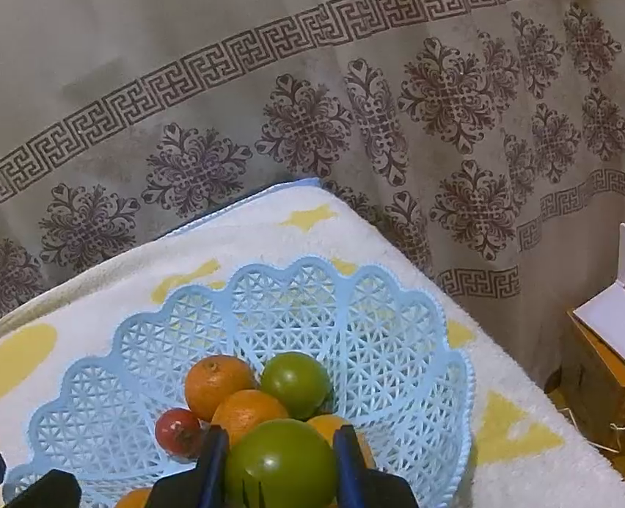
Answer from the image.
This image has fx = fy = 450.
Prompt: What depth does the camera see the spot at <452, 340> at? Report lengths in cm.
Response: 23.6

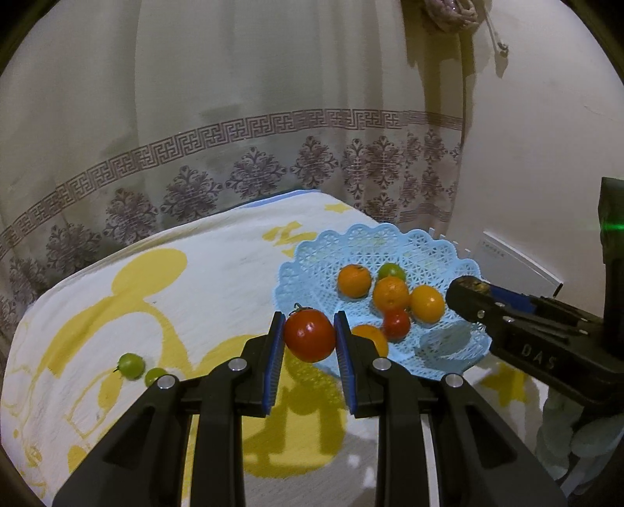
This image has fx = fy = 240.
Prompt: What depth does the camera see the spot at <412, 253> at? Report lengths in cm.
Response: 28.3

